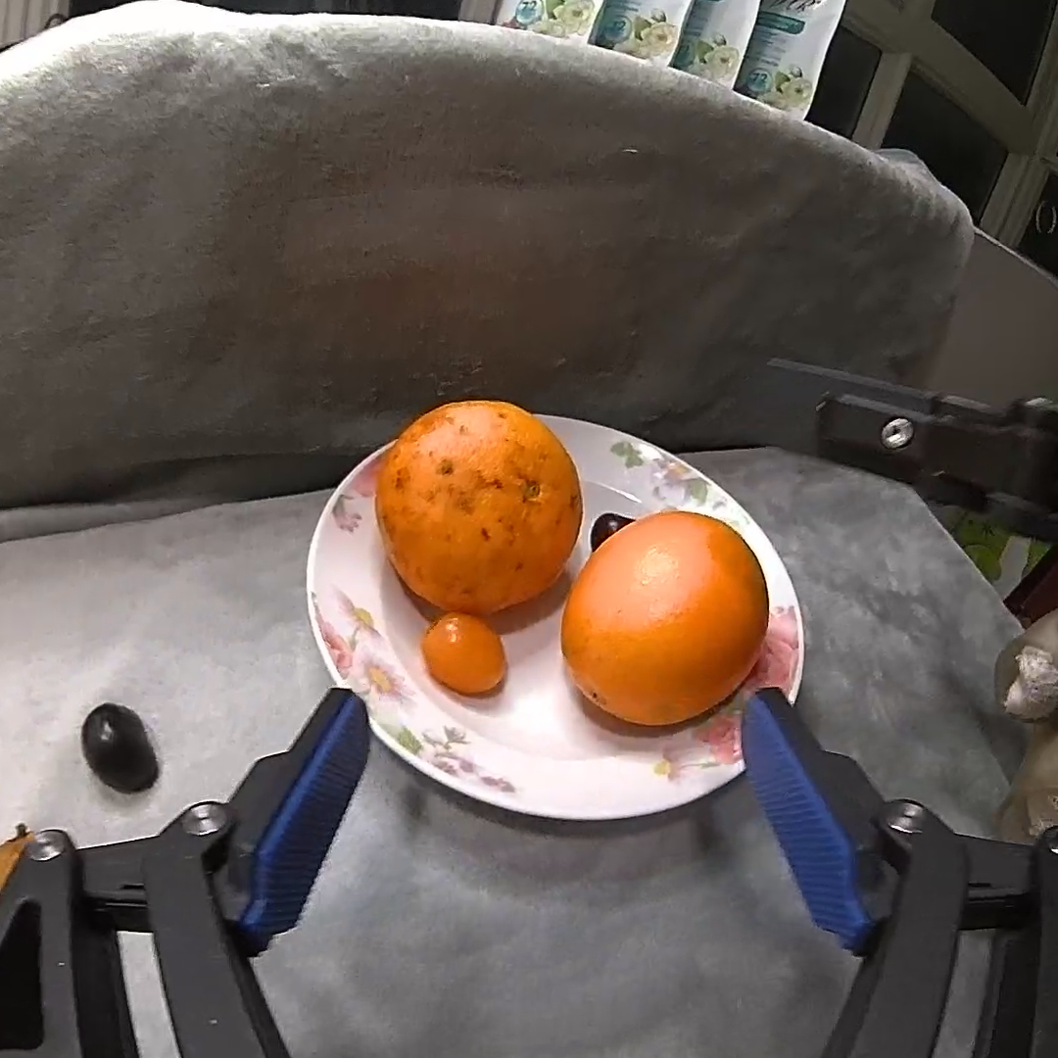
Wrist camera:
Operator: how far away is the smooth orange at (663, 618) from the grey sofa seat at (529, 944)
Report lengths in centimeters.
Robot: Roughly 10 cm
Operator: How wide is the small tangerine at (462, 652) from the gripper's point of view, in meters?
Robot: Roughly 0.03 m
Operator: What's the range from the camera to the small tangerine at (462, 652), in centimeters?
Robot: Roughly 18 cm
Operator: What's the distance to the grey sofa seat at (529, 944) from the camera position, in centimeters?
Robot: Roughly 14 cm
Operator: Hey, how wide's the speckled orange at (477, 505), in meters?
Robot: Roughly 0.07 m
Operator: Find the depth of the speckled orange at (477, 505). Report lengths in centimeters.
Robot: Roughly 18 cm
